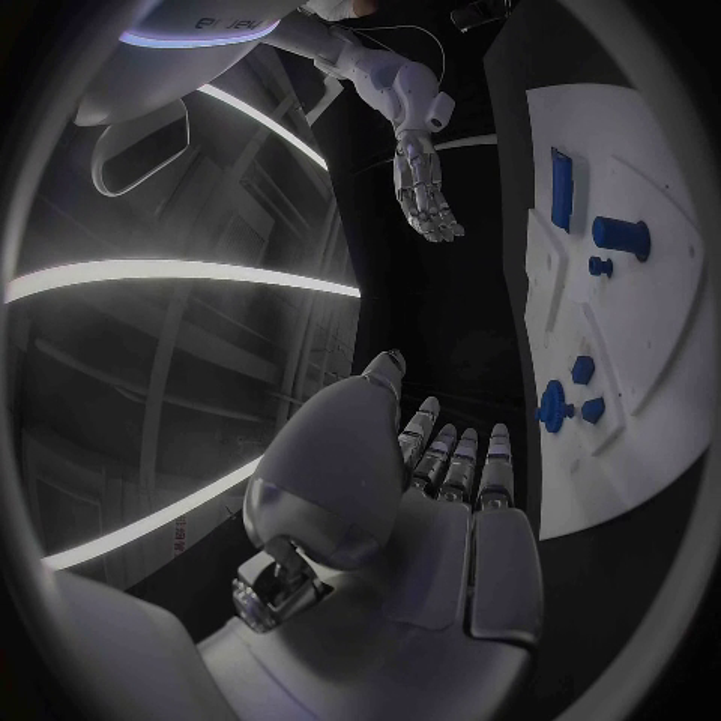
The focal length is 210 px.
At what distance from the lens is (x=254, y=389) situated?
2215mm

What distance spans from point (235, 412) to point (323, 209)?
269.8 centimetres

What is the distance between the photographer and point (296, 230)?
8.276 ft

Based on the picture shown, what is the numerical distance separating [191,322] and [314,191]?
7.653 ft

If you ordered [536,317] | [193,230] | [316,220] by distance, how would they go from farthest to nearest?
[316,220] → [193,230] → [536,317]

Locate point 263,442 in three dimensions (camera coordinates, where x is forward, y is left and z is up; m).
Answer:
(2.332, 1.269, -0.831)

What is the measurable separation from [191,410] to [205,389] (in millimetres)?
233

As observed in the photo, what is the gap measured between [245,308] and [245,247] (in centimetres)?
58.2

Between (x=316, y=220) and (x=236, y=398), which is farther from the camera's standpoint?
(x=316, y=220)

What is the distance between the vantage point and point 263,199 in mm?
2050

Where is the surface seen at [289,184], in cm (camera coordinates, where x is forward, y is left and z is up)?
(232.1, 103.4, 200.4)

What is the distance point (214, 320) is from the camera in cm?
175.4

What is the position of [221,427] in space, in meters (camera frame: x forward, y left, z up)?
(1.884, 1.572, -0.588)

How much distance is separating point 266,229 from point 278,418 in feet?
6.395

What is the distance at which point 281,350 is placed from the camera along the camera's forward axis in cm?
250.6

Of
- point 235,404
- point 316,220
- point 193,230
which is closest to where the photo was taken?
point 193,230

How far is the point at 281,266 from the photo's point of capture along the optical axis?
237.2 cm

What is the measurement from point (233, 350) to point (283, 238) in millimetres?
1332

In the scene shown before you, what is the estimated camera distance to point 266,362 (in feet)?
7.650

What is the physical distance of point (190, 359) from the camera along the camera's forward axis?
1580mm

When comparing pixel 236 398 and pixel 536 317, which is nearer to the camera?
pixel 536 317

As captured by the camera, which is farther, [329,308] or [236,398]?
[329,308]

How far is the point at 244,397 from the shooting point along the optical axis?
2.102 meters
